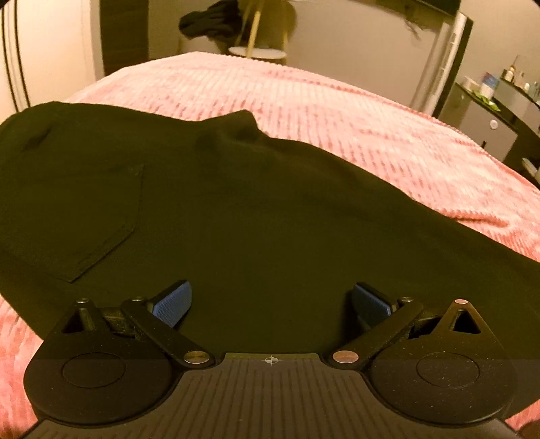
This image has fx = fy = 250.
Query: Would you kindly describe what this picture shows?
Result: A dark green piece of fabric is spread over a pink and white textured surface, with the black gripper in the foreground and some furniture in the background.
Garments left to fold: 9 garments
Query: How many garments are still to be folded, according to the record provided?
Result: 9 garments
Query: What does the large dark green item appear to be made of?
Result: Soft fabric
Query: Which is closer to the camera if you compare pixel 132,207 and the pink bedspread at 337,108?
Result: pixel 132,207
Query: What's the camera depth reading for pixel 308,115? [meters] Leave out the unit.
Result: 0.317
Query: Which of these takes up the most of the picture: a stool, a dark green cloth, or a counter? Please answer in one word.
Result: Cloth
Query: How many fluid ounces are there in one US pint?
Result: 16 fluid ounces
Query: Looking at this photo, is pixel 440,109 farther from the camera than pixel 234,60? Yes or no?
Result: Yes
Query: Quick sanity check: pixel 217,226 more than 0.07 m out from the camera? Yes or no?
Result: Yes
